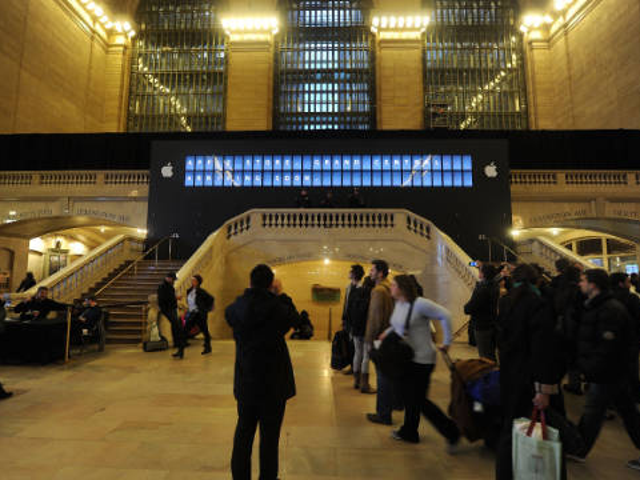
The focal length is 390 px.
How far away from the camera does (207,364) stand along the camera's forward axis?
645cm

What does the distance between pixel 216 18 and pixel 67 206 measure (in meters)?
16.4

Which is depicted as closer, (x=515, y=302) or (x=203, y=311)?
(x=515, y=302)

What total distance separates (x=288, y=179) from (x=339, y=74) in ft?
41.9

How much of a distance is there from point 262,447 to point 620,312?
2705 mm

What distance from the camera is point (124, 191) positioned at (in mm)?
16476

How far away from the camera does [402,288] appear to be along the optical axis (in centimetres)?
335

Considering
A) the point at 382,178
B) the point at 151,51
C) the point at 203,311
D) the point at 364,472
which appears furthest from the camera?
the point at 151,51

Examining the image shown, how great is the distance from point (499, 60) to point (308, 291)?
65.4 feet

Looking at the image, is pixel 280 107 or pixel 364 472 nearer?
pixel 364 472

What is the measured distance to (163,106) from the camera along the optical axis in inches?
992

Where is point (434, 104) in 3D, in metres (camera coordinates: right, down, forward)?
(7.04, -8.39, 24.33)

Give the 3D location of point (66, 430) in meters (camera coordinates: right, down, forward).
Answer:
(-2.38, 1.78, 3.56)

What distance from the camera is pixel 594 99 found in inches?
845

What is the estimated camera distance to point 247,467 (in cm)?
240

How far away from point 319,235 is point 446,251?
4.06 metres

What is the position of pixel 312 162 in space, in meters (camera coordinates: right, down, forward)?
(-0.31, -3.15, 15.68)

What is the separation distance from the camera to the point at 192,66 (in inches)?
993

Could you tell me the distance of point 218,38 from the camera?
25253 mm

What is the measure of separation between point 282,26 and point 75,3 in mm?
12199

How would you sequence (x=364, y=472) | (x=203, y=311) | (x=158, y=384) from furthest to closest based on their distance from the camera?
1. (x=203, y=311)
2. (x=158, y=384)
3. (x=364, y=472)

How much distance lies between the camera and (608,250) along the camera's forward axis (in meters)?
21.0

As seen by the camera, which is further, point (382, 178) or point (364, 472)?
point (382, 178)
